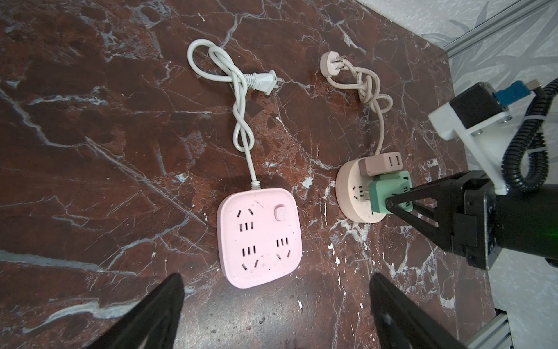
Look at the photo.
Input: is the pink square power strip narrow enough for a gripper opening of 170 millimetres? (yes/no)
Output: Yes
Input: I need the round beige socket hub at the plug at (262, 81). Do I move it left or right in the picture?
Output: left
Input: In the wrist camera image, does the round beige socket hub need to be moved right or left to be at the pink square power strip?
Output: left
